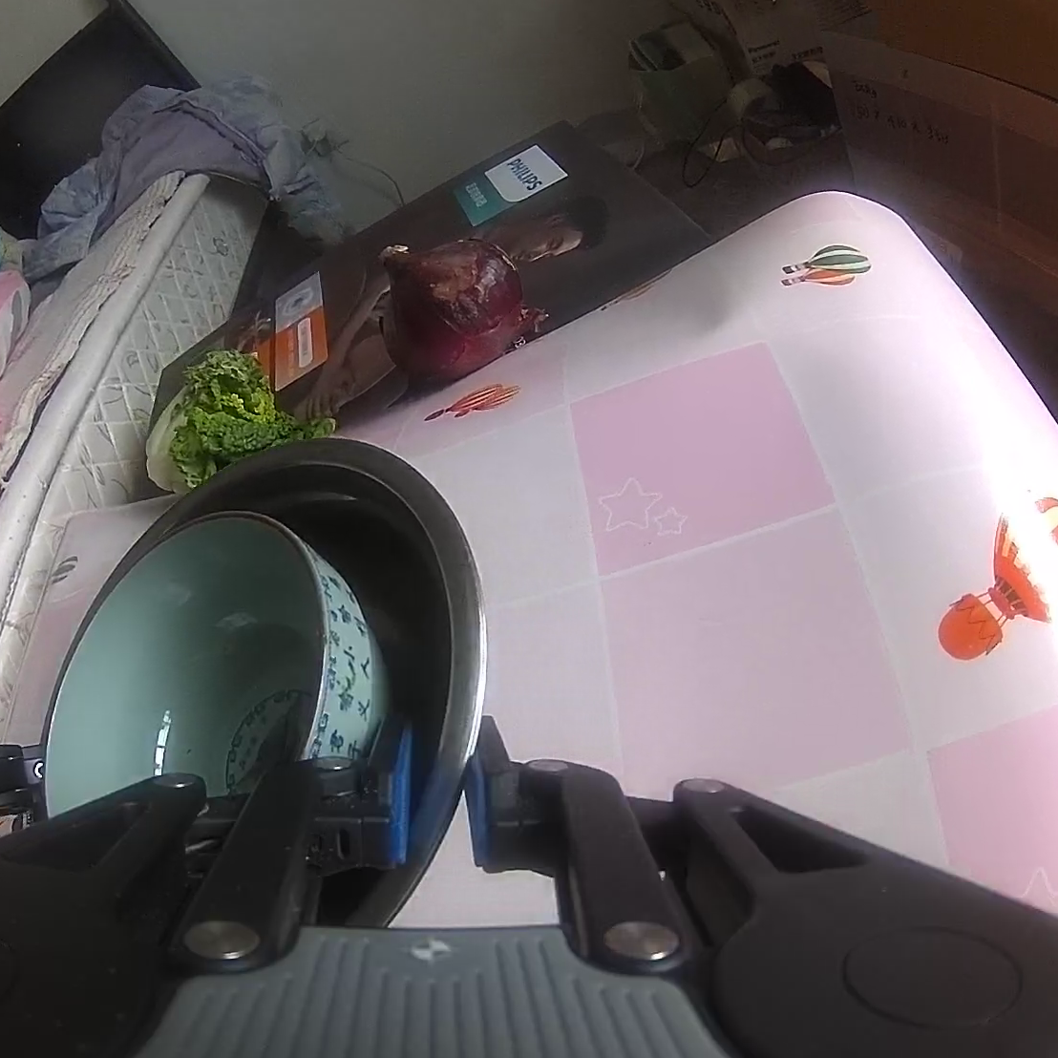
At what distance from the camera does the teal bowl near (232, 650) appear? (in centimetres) Approximately 20.0 centimetres.
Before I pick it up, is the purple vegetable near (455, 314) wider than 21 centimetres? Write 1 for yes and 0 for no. 0
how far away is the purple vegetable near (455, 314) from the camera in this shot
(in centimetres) Approximately 41.8 centimetres.
